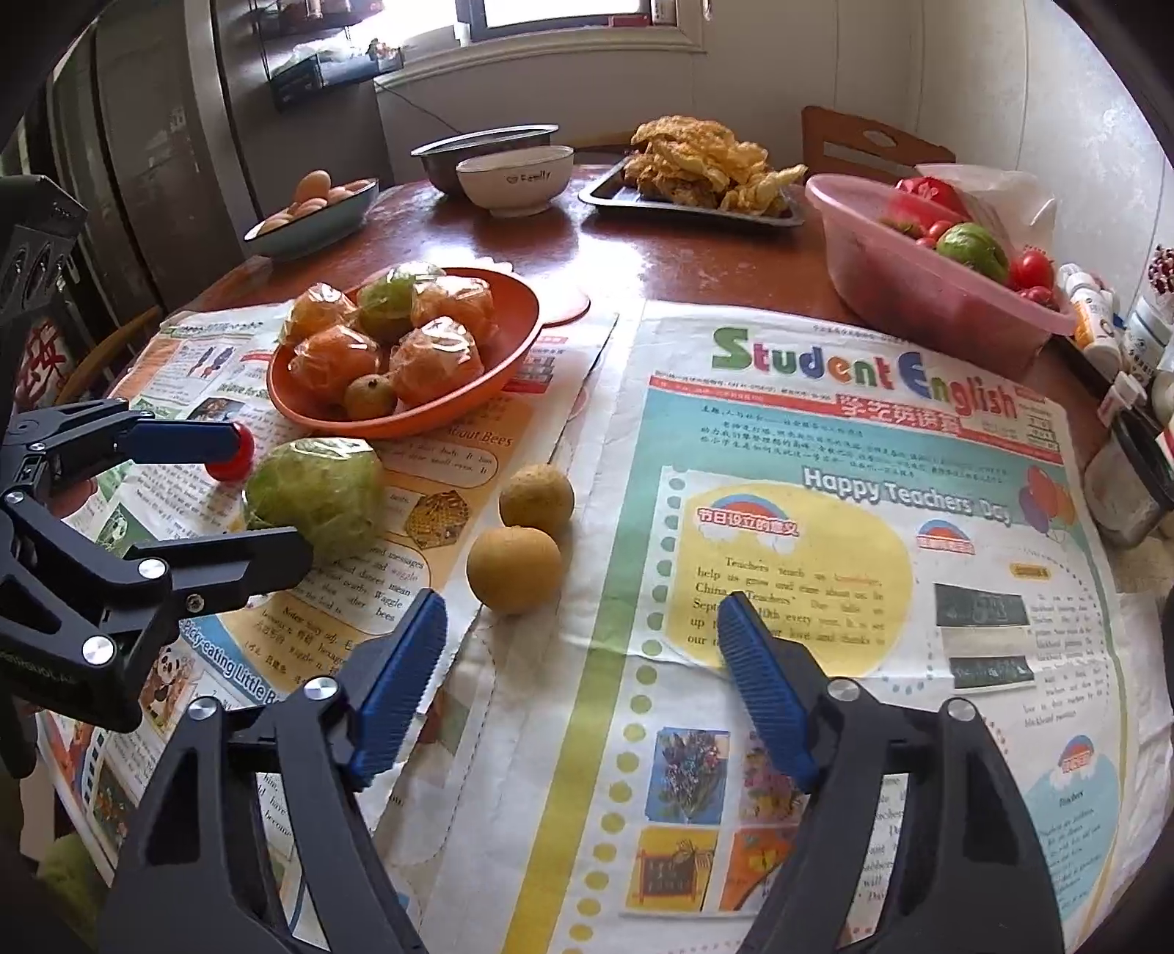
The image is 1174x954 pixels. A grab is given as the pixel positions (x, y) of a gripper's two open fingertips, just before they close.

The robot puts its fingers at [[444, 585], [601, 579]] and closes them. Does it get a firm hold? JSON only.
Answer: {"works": true}

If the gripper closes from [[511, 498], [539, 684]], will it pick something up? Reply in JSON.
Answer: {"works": true}

